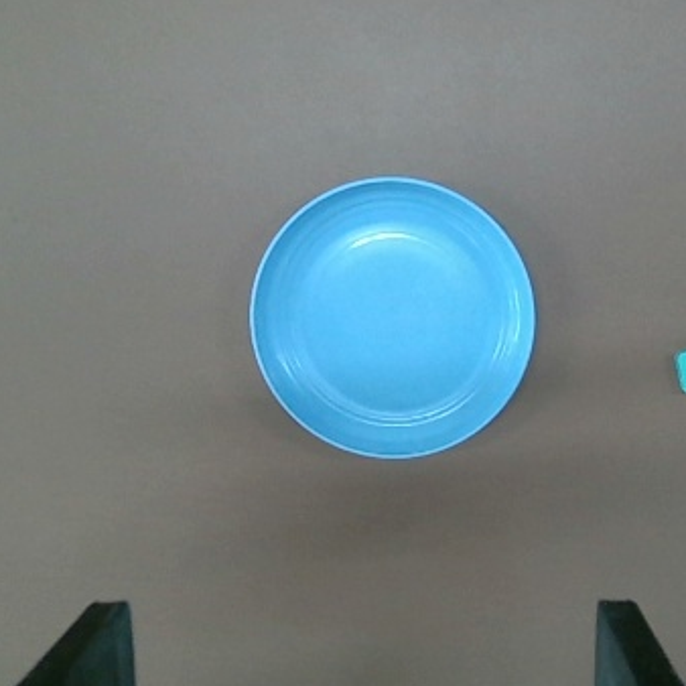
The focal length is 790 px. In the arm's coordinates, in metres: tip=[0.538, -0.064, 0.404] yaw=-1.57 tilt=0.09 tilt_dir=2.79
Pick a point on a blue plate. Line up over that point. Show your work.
Blue plate: pixel (394, 311)
Going straight down, the gripper lands at: (420, 309)
Gap right in the picture ≈ -0.018 m
Gap up in the picture ≈ -0.001 m
Picture right, in the arm's axes = (cos(yaw), sin(yaw)) = (cos(-1.57), sin(-1.57)) = (0.001, -1.000)
Picture up, in the arm's axes = (-sin(yaw), cos(yaw)) = (1.000, 0.001)
Move = gap right × picture right + gap up × picture up = -0.018 × (0.001, -1.000) + (-0.001) × (1.000, 0.001) = (-0.001, 0.018) m
Target = tip + move = (0.538, -0.064) + (-0.001, 0.018) = (0.537, -0.046) m
Distance to move = √((-0.001)² + 0.018²) = 0.018 m
Lined up before the move (within 0.02 m)? 0.018 < 0.02, so yes
